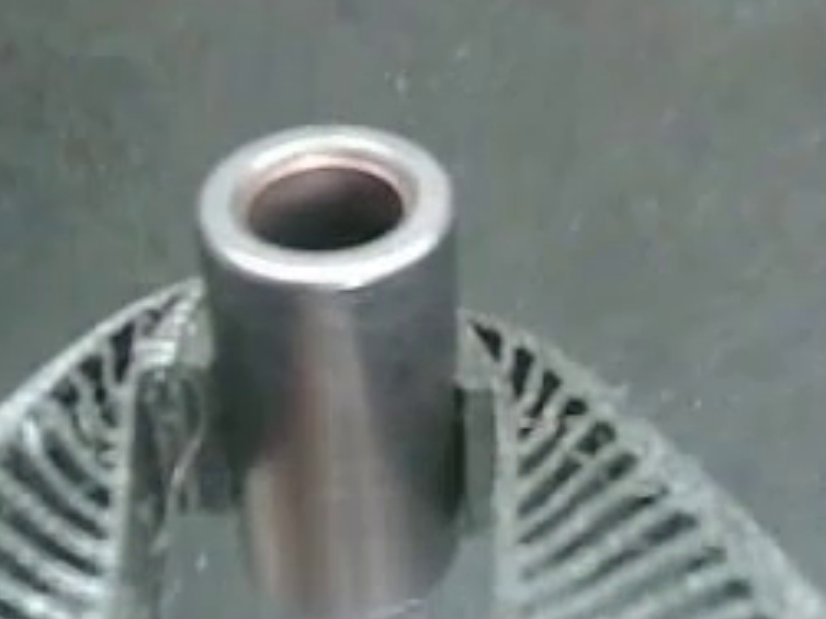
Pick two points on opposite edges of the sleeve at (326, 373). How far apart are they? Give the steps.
Real size ≈ 1.9 cm
Edge pixels: (215, 381), (455, 365)
Size in pixels = √((455 − 215)² + (381 − 365)²) = 241 px
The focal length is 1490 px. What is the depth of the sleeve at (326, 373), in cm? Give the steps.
Depth = focal length × real size ÷ size in pixels = 1490 × 1.9 ÷ 241 = 11.7 cm
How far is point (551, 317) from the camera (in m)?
0.24
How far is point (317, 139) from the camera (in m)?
0.12
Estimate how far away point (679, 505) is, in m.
0.10
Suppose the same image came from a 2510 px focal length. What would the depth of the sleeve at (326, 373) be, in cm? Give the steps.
Depth = focal length × real size ÷ size in pixels = 2510 × 1.9 ÷ 241 = 19.8 cm
